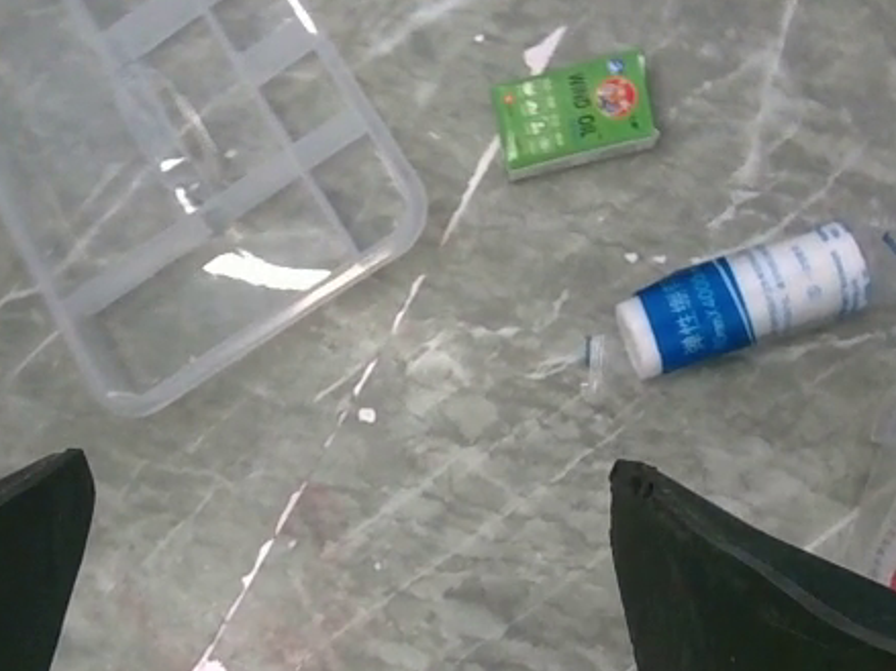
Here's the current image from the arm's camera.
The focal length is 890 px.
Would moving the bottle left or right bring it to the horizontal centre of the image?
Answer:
left
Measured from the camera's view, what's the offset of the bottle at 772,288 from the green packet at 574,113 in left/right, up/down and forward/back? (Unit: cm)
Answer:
right 6.1 cm, down 6.9 cm, back 3.2 cm
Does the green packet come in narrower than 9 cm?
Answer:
yes
